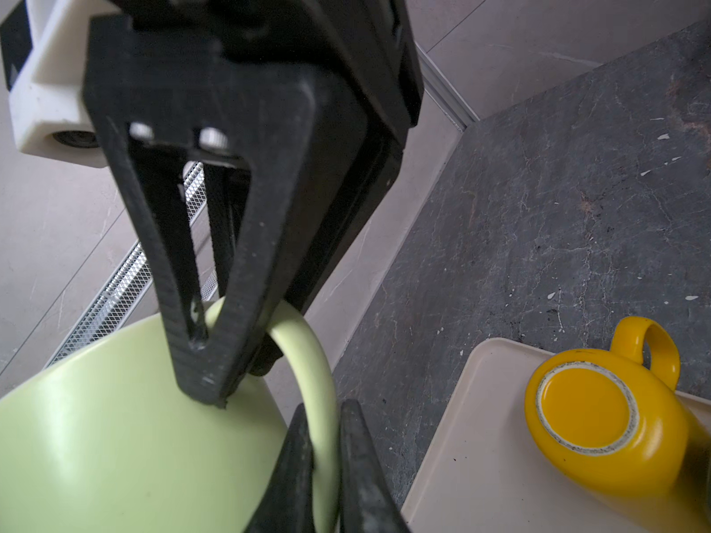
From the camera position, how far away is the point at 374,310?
24.52 inches

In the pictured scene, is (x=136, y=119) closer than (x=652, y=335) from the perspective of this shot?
Yes

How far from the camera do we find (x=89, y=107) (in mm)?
64

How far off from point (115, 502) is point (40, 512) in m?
0.02

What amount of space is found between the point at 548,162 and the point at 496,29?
0.975 feet

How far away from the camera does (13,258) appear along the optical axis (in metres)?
0.41

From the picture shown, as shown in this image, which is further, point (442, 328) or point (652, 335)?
point (442, 328)

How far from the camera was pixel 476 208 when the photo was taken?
1.799 feet

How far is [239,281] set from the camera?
64 mm

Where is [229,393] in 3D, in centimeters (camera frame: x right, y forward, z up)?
(-3.3, 7.7, -3.1)

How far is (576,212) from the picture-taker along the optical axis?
397mm

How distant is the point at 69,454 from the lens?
6.6cm

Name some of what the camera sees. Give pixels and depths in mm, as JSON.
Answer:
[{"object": "green mug", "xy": [109, 438], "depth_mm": 68}]

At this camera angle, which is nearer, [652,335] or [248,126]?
[248,126]

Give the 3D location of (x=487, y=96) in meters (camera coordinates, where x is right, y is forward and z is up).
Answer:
(0.300, 0.705, 0.369)

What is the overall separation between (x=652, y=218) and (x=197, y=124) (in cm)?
42.8

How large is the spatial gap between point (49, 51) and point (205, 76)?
0.07 m

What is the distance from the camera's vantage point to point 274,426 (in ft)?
0.31
